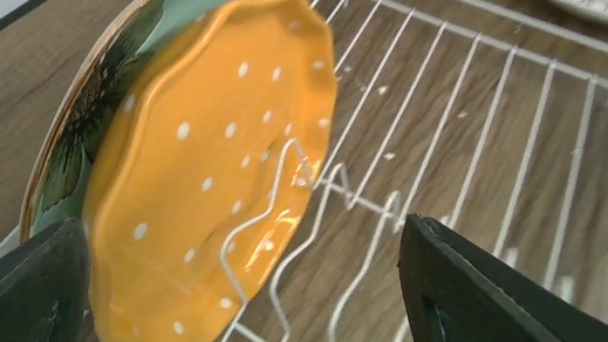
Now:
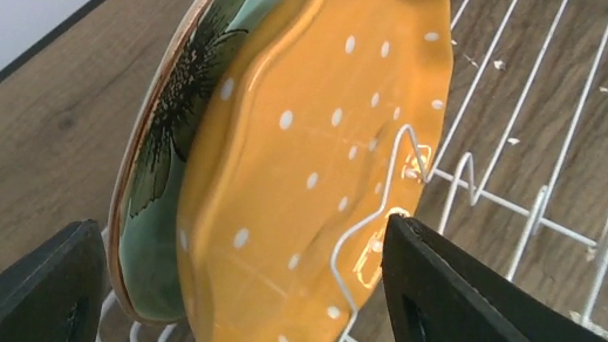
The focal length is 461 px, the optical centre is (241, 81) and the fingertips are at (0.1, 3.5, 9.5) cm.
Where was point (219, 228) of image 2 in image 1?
[117, 223]
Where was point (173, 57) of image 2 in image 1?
[85, 75]
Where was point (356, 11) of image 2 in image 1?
[248, 42]
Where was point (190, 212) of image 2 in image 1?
[92, 208]
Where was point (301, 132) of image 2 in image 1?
[197, 143]
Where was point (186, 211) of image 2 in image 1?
[89, 207]
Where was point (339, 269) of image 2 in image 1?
[230, 264]
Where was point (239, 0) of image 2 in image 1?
[148, 28]
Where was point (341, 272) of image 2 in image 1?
[233, 267]
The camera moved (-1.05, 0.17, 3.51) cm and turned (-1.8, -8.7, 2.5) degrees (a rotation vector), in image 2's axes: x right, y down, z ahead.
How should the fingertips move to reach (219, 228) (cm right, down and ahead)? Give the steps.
Same point in image 1: (117, 223)
Lens distortion: small
With the camera's turn undone = (117, 223) rotated by (1.8, 8.7, -2.5) degrees = (196, 207)
Parallax in x = 196 - 219 = -23 px
Pixels from centre = 196 - 241 = -45 px
Depth = (focal length · move right - pixels from centre · move ahead) / parallax = (461 · (-1.05) - (-45) · 3.51) / (-23) = (-484.05 - (-157.95)) / (-23) = -326.1 / (-23) = 14.2 cm
Right of the camera = (x - centre x) · depth / focal length = (219 - 241) · 14.2 / 461 = -0.7 cm
Down from the camera = (y - centre y) · depth / focal length = (228 - 81) · 14.2 / 461 = 4.5 cm
From the fingertips = (right, down, depth) - fingertips = (-0.7, 4.5, 14.2) - (0.1, 3.5, 9.5) = (-0.8, 1.0, 4.7) cm
Would closing now pinch that exact spot? no
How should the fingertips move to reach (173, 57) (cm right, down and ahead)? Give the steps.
Same point in image 1: (85, 75)
Lens distortion: small
With the camera's turn undone = (85, 75) rotated by (1.8, 8.7, -2.5) degrees = (159, 66)
Parallax in x = 159 - 173 = -14 px
Pixels from centre = 159 - 241 = -82 px
Depth = (focal length · move right - pixels from centre · move ahead) / parallax = (461 · (-1.05) - (-82) · 3.51) / (-14) = (-484.05 - (-287.82)) / (-14) = -196.23 / (-14) = 14.0 cm
Right of the camera = (x - centre x) · depth / focal length = (173 - 241) · 14.0 / 461 = -2.1 cm
Down from the camera = (y - centre y) · depth / focal length = (57 - 81) · 14.0 / 461 = -0.7 cm
From the fingertips = (right, down, depth) - fingertips = (-2.1, -0.7, 14.0) - (0.1, 3.5, 9.5) = (-2.2, -4.2, 4.5) cm
Would closing now pinch that exact spot? no
